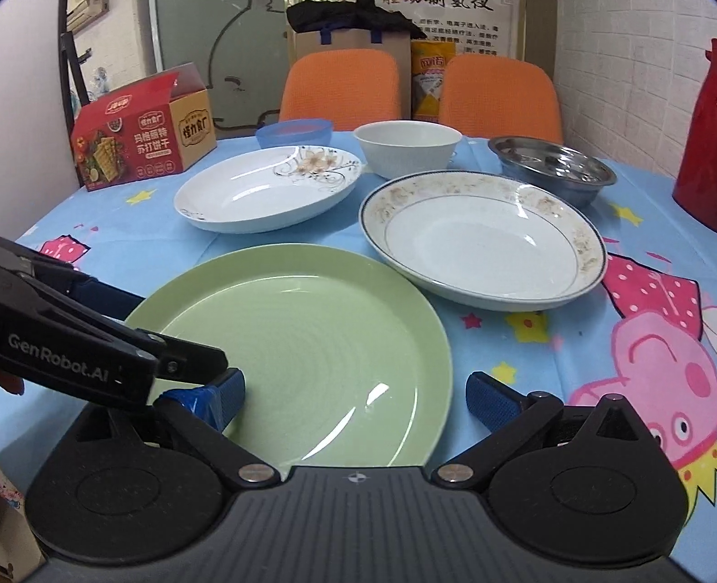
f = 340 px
Checking: how far is the spot at pixel [574, 277] from my camera right now? In cm, please. Round it. Don't use digits.
Nineteen centimetres
How far off is the green plate @ [304, 360] from whoever took this picture? In cm, please. Round it. Don't use digits.
Seventeen centimetres
Seen from the camera, which is farther off, the deep gold-rimmed plate @ [481, 237] or the white bowl @ [406, 148]?
The white bowl
How far off is the spot at pixel [510, 79] from whoever took this picture? In cm, please. Round it. Don't use digits.
Seventy-five centimetres
What's the range from the camera to the white flowered plate @ [263, 191]? In cm, please. Round it. Don't use digits.
Thirty-four centimetres
